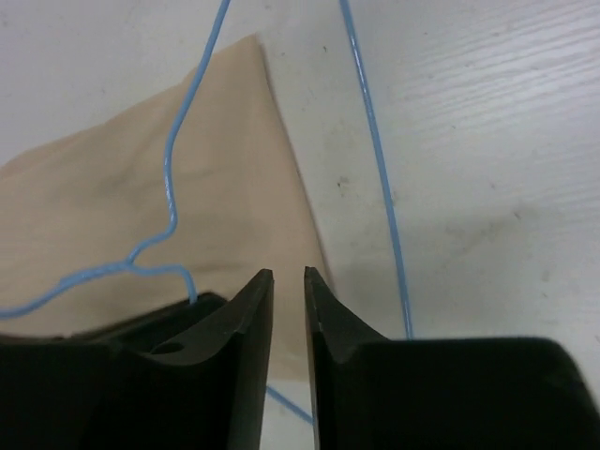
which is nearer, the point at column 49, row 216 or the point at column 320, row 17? The point at column 320, row 17.
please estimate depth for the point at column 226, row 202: 263 mm.
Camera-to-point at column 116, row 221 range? 317 mm.
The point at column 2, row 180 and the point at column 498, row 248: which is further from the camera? The point at column 2, row 180.
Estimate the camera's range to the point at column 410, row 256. 212 mm.
